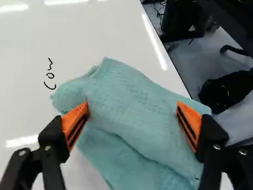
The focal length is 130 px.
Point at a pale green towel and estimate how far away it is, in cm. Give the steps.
Pixel: (131, 101)
Edge pixels: (105, 179), (155, 83)
Size in pixels = sqrt((155 - 105)**2 + (179 - 83)**2) = 108 px
Physical size ~ 14.9 cm
Distance = focal length * physical size / size in pixels = 130 * 14.9 / 108 = 17.9 cm
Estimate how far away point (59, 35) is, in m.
0.304
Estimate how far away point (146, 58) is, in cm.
27.4
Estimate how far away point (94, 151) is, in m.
0.172
